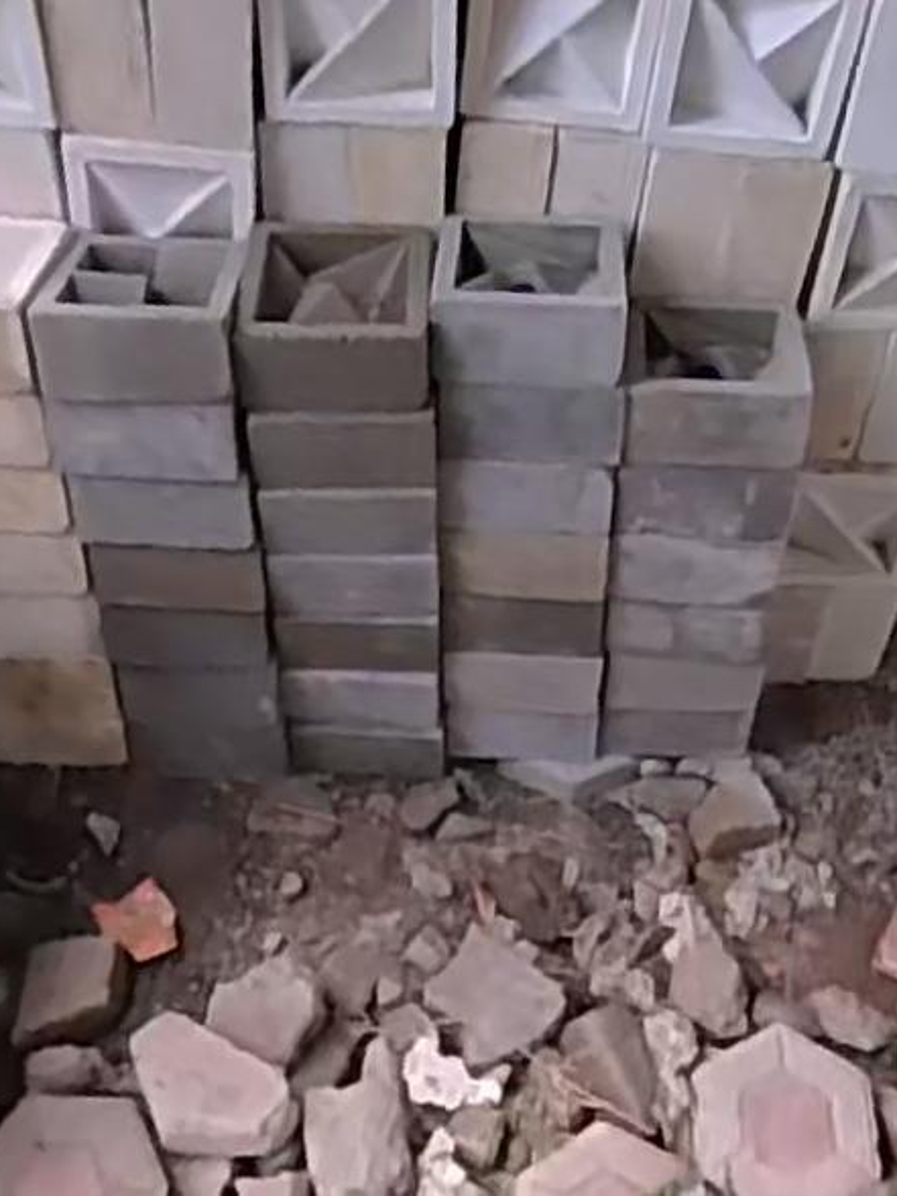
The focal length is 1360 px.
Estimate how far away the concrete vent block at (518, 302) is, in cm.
149.9
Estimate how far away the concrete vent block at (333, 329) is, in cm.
147.0
